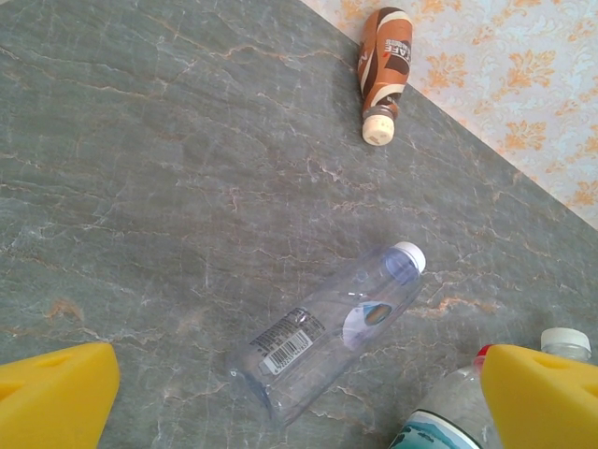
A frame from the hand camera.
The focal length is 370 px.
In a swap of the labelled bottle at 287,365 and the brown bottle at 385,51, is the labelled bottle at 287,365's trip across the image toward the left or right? Right
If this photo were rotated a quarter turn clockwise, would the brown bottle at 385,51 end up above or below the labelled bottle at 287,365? Below
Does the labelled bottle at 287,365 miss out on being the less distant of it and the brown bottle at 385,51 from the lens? No
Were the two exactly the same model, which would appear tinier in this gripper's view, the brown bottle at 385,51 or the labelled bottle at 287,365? The brown bottle
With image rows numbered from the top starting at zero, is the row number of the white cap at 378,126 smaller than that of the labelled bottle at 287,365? Yes
